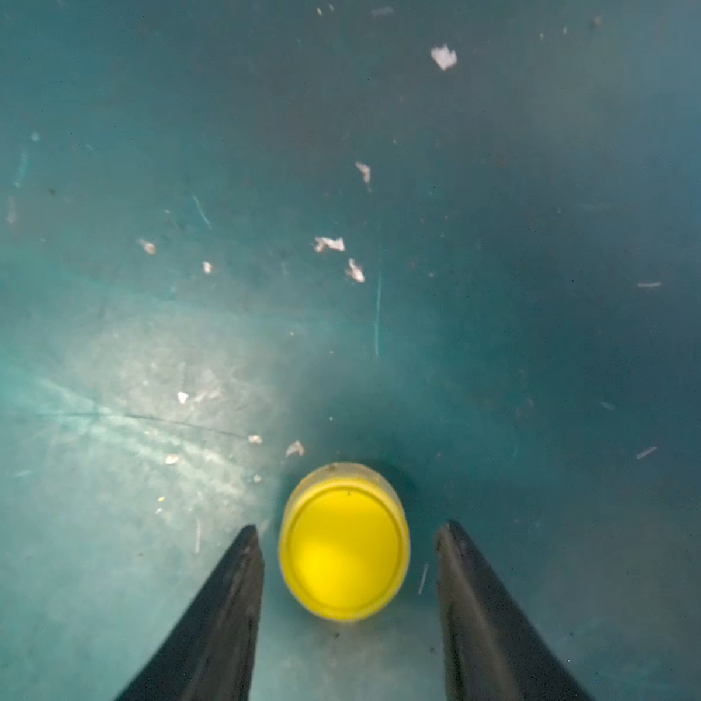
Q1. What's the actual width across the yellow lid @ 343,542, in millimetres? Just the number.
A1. 32

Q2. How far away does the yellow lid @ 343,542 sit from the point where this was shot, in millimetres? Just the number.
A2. 95

